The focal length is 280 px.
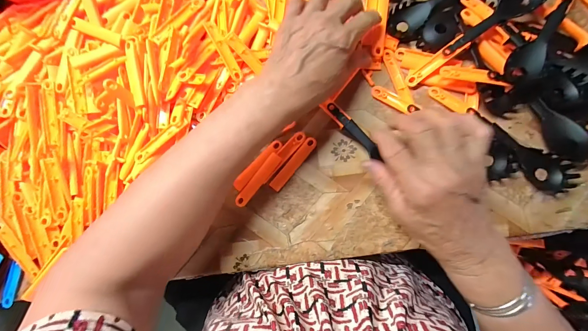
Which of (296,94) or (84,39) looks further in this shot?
(84,39)

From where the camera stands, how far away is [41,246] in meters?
0.341

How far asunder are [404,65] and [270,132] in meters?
0.197

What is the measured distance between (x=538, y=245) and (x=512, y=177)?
379 mm

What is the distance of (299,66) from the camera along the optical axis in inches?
10.03

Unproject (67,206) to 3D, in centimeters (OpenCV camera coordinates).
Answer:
(-27.6, 5.0, 34.0)

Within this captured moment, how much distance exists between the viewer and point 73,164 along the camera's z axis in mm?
336

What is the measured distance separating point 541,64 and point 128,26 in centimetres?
45.9

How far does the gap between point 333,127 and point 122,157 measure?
26.0 cm

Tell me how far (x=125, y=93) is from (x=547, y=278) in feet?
2.609

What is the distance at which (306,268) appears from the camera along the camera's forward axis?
1.007 feet

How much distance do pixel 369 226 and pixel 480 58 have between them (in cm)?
22.8

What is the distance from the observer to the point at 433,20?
0.331m

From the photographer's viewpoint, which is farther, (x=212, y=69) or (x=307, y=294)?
(x=212, y=69)

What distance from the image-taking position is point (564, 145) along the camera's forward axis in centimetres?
29.4

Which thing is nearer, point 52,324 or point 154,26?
point 52,324

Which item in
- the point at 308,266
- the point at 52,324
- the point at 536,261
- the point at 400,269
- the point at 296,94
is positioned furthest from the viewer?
the point at 536,261

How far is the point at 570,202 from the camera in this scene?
308mm

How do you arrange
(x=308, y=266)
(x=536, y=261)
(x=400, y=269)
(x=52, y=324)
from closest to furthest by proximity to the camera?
1. (x=52, y=324)
2. (x=308, y=266)
3. (x=400, y=269)
4. (x=536, y=261)

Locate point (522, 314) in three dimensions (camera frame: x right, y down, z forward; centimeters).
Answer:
(20.3, 13.3, 25.1)

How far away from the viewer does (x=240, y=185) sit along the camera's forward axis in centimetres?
32.9

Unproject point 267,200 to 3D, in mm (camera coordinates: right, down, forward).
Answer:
(-31, 41, 333)

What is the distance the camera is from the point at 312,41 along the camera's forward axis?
260 mm
